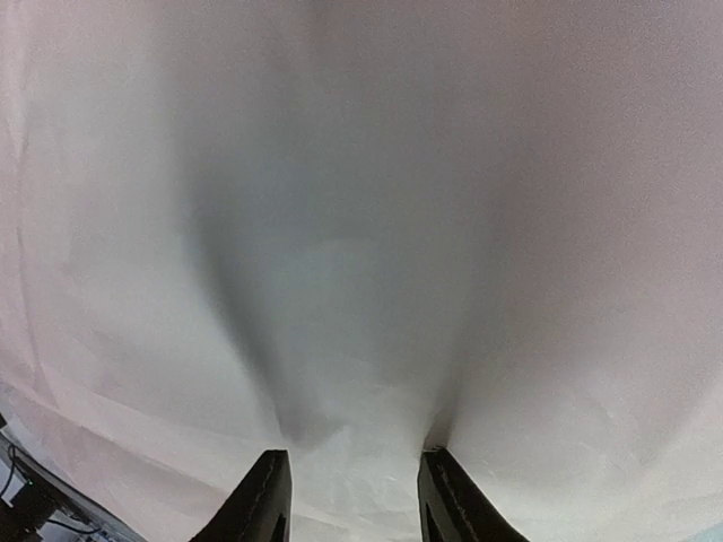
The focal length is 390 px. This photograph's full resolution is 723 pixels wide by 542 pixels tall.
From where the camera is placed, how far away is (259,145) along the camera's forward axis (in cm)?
6.8

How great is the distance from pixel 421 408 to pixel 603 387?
4.2 centimetres

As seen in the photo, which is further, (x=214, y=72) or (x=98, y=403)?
(x=98, y=403)

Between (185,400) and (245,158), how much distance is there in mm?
89

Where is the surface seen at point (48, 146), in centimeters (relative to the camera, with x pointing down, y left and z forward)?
(-3.6, 8.8, 8.5)

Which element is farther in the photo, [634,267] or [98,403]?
[98,403]

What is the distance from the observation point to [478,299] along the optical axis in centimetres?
7.0

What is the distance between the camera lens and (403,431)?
93mm

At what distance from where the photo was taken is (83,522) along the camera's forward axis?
38.9 centimetres

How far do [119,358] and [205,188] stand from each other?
0.086 metres

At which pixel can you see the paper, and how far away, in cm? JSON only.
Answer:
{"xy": [362, 203], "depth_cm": 6.8}

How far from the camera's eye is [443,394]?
83 millimetres

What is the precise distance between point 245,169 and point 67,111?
5.9cm

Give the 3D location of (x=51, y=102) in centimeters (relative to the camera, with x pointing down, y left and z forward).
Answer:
(-4.6, 8.2, 7.7)

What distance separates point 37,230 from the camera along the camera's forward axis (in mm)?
104

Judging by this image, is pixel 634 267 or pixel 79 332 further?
pixel 79 332

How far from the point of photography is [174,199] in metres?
0.079

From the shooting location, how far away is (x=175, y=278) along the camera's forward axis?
9.1cm
